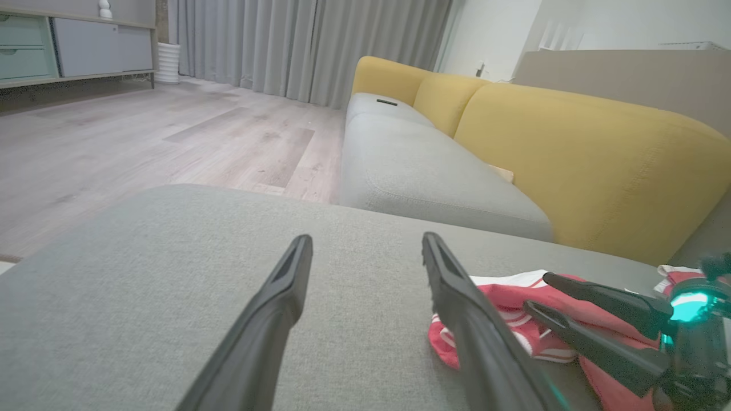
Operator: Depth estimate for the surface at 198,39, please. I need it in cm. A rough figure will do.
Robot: Maybe 314 centimetres.
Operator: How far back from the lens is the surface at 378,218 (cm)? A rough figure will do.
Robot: The surface at 378,218 sits about 47 centimetres away.
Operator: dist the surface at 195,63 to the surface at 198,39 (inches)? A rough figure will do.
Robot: Estimated: 10 inches.
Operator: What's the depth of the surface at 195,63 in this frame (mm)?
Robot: Depth: 3255 millimetres.
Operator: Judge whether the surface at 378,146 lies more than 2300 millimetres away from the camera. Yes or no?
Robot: no
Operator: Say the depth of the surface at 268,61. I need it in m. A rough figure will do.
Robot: Looks like 3.29 metres.
